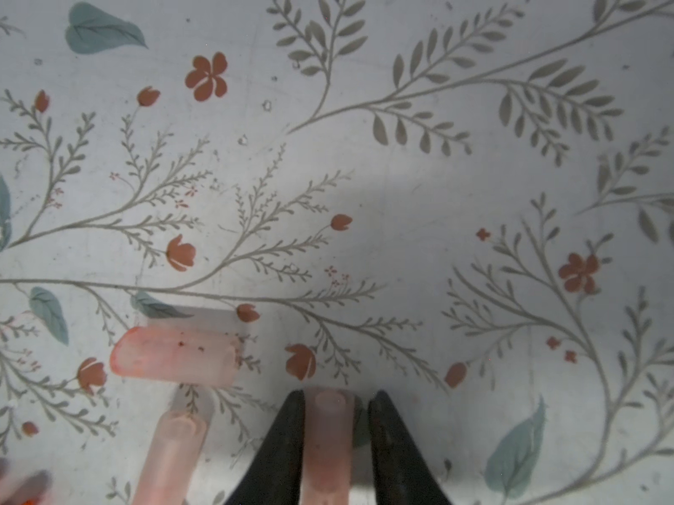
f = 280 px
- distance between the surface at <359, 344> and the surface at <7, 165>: 0.146 m
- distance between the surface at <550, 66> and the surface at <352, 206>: 0.079 m
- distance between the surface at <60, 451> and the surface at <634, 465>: 0.196 m
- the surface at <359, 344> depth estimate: 0.097 m
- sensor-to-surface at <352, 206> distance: 0.098 m
